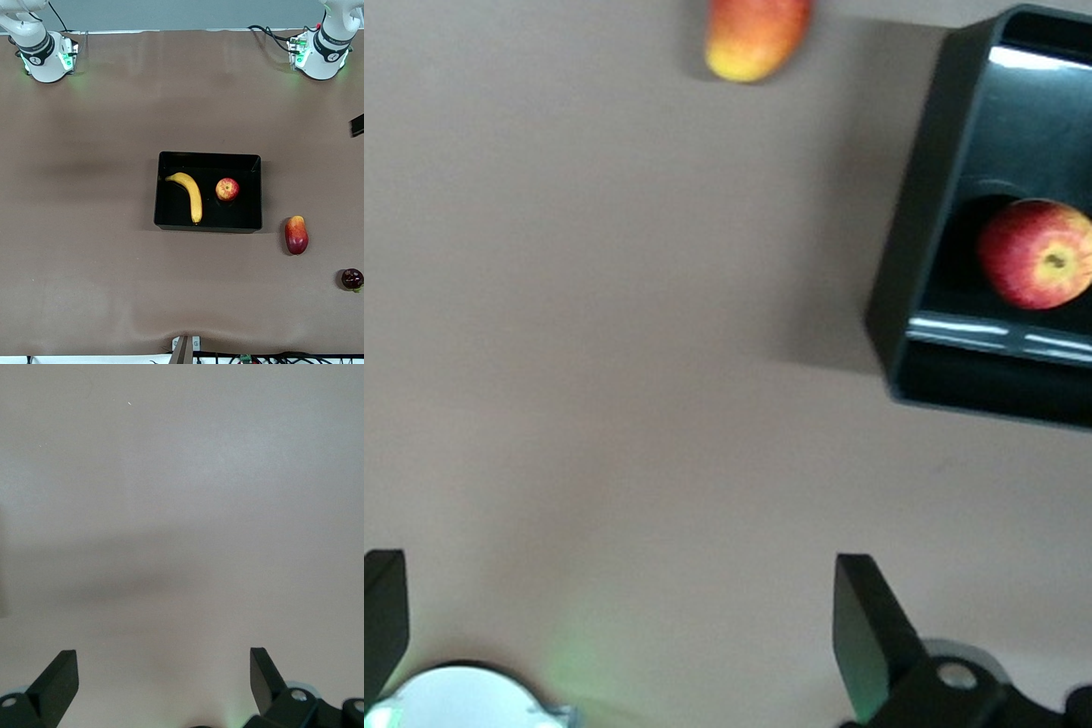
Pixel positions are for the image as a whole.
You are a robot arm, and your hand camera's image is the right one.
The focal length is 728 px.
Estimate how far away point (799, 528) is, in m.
0.622
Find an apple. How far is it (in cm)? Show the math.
Location: (1039, 255)
Edge pixels: (1039, 200), (1039, 309)
Size in pixels = 309 - 200 = 109 px
Physical size ≈ 7.2 cm
Distance from the camera = focal length * physical size / size in pixels = 728 * 7.2 / 109 = 48.1 cm
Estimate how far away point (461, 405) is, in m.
0.580
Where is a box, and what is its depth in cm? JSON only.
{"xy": [924, 242], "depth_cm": 44.7}
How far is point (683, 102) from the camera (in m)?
0.499
